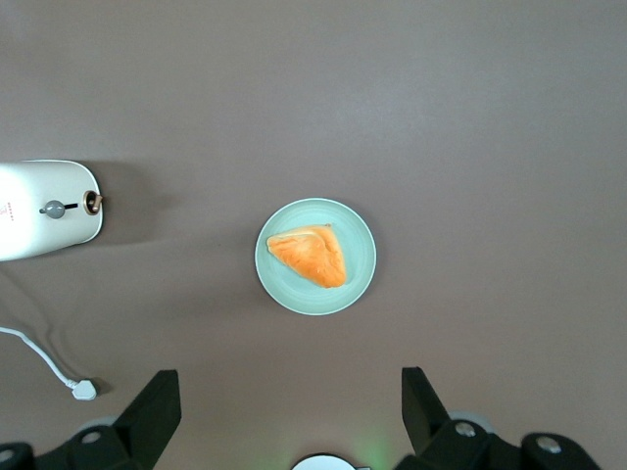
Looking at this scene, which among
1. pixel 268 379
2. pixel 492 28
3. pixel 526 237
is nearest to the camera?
pixel 492 28

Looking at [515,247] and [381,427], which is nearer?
[515,247]

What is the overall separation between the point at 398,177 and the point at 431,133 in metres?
0.088

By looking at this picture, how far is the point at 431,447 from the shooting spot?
0.089 meters

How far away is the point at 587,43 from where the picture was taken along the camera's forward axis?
58.3cm

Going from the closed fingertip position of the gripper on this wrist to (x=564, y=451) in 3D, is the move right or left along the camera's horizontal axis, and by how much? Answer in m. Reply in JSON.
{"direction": "right", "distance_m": 0.066}

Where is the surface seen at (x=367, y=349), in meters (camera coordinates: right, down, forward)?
(0.090, 0.205, 0.680)

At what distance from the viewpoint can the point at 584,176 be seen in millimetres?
621

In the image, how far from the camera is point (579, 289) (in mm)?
658

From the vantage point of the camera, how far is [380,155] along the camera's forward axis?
616mm

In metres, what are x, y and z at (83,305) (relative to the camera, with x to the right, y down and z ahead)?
(-0.416, 0.124, 0.666)

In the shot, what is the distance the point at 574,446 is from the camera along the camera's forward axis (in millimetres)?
89

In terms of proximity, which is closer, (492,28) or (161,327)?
(492,28)

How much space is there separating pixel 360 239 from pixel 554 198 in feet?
1.092

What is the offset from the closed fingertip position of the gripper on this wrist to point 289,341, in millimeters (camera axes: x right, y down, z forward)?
(-41, 136, 523)

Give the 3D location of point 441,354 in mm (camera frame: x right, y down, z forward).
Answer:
(224, 216, 681)

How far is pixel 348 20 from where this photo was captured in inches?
22.79

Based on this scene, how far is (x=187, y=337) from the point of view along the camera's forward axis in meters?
0.677

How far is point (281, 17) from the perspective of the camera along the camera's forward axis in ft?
1.897

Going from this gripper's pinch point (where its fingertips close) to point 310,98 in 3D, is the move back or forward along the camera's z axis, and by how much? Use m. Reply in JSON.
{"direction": "forward", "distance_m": 0.445}

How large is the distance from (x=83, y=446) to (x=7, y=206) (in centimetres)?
51.2

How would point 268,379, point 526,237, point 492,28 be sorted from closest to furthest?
point 492,28 → point 526,237 → point 268,379

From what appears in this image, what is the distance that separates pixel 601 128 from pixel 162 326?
81.5 centimetres

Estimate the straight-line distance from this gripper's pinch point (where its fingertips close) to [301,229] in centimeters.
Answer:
47.8

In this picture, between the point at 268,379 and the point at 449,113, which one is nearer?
the point at 449,113

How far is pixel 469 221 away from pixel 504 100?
0.201m

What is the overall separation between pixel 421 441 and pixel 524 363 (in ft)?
2.271
